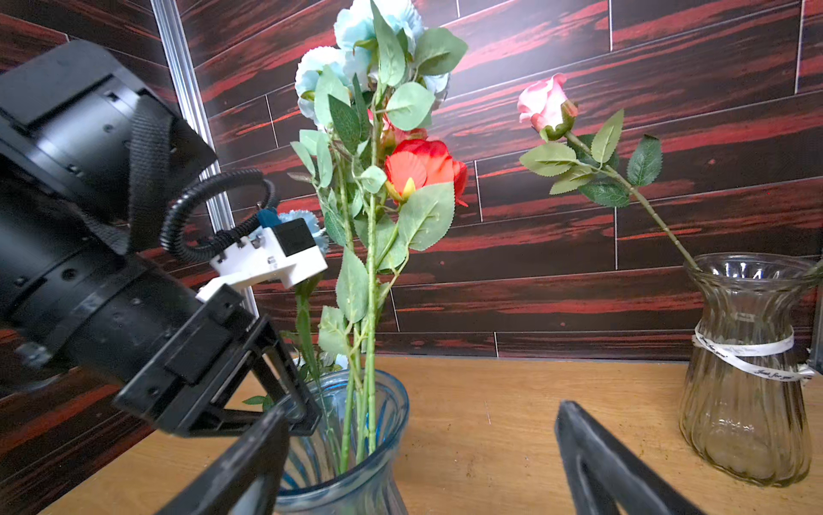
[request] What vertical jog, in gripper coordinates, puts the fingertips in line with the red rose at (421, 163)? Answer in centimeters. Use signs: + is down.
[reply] -5.1
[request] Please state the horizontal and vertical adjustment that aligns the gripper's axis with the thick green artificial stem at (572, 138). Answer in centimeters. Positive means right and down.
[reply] (17.2, -5.3)
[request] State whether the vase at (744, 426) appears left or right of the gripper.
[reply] right
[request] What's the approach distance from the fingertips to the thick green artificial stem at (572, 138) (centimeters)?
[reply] 28.2
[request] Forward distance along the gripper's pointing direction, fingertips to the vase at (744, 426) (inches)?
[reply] 5.4
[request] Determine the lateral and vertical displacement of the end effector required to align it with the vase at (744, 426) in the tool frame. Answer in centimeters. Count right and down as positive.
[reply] (34.8, 20.1)
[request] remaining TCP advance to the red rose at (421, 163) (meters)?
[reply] 0.147
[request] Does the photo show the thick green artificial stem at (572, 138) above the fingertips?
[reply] yes
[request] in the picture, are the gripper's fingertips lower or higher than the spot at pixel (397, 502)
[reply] higher
